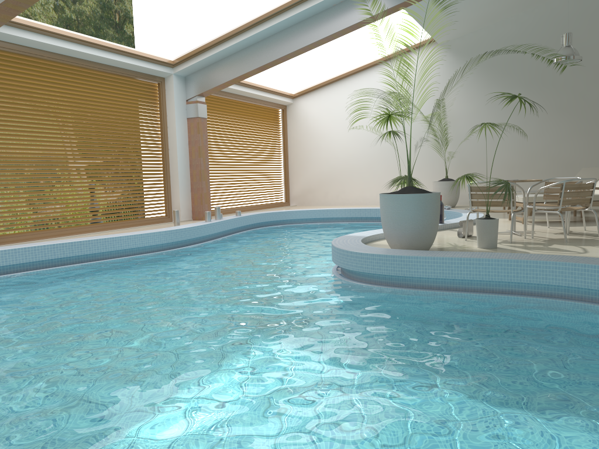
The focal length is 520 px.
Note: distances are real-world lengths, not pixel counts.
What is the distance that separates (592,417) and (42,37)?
8595mm

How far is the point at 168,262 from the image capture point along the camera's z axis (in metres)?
7.20

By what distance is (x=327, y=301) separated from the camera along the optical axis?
15.2ft

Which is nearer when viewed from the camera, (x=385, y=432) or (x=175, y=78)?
(x=385, y=432)

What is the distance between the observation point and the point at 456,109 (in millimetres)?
13334

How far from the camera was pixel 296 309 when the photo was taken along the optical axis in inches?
173

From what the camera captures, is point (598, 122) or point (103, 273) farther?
point (598, 122)

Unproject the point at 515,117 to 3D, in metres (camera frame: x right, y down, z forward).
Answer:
(5.29, -2.62, 12.74)

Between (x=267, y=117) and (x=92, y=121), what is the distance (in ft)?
20.9

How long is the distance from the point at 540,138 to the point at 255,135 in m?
7.34

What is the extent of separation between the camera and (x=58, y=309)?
4670mm

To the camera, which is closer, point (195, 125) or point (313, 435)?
point (313, 435)

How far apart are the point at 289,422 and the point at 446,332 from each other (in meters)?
1.65

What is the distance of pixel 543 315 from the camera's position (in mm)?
3952

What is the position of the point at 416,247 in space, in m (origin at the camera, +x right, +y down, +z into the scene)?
(1.25, 0.24, 5.52)

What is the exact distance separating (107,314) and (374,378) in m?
2.58

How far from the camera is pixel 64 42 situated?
8334 mm

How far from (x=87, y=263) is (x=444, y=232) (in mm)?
5094

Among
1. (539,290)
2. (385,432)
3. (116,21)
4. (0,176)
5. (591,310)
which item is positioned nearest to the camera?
(385,432)

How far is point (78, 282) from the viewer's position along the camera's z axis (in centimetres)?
592

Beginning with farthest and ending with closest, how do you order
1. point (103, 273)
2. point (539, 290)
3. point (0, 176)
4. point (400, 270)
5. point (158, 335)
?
1. point (0, 176)
2. point (103, 273)
3. point (400, 270)
4. point (539, 290)
5. point (158, 335)

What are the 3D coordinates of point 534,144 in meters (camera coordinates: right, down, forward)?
(5.70, -1.95, 12.59)

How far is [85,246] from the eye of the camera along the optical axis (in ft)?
23.9
